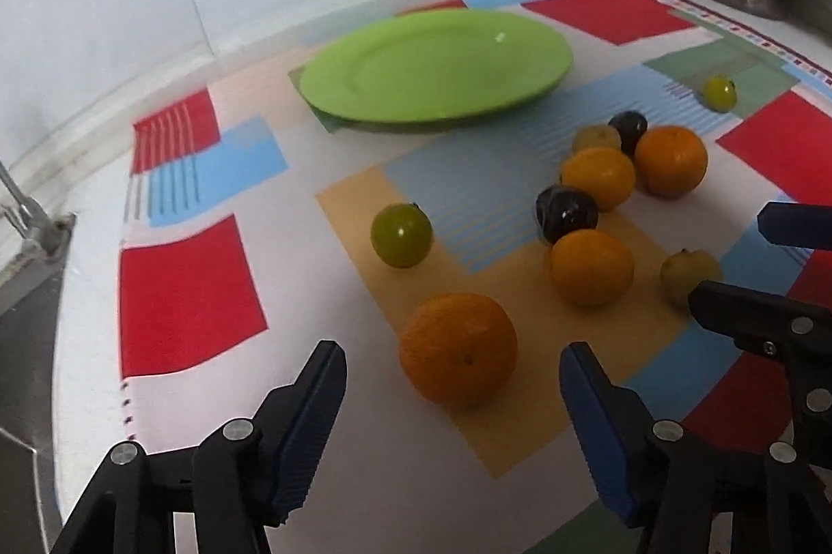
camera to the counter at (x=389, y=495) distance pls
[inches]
5.0
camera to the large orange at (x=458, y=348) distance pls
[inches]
5.0
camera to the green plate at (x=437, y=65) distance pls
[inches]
12.8
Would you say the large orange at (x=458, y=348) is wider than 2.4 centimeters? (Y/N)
Y
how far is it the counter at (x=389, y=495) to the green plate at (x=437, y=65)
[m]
0.308
